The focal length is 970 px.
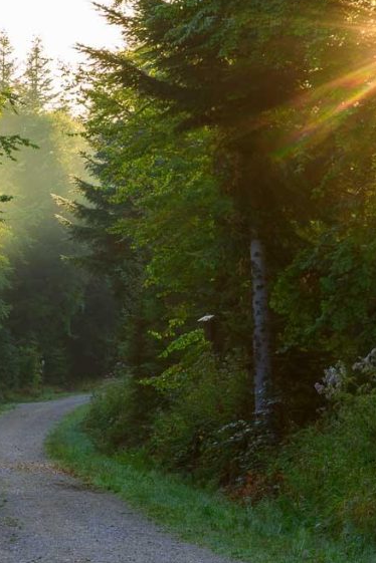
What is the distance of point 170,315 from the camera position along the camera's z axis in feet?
84.0

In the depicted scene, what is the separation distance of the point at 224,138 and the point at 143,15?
2736 millimetres

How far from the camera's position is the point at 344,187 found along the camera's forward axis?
17151mm

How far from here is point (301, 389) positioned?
60.7ft

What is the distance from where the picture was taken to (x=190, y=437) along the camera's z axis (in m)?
21.0

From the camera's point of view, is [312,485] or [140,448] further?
[140,448]

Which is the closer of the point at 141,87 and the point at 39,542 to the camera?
the point at 39,542

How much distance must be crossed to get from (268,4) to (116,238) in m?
22.6

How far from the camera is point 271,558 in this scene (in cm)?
1139

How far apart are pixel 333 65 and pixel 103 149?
27.0 ft

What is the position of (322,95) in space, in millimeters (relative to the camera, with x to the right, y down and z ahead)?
(2172, -3010, 15433)

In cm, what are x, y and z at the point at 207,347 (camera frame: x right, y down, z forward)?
(49, 163, 2389)

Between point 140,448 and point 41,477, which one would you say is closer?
point 41,477

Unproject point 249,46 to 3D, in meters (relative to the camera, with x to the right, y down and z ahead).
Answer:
(1.08, -4.13, 16.74)

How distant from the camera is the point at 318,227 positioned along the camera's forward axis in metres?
18.2

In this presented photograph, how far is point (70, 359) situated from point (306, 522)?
183 ft

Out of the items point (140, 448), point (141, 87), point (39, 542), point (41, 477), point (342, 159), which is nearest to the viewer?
point (39, 542)

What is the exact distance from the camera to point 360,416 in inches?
517

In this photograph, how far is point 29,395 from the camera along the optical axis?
188ft

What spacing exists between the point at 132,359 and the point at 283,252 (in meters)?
11.0

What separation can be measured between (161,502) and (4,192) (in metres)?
41.1

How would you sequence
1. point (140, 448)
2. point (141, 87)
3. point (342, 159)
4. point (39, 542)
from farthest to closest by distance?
point (140, 448)
point (141, 87)
point (342, 159)
point (39, 542)

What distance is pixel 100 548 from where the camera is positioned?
12.0 meters
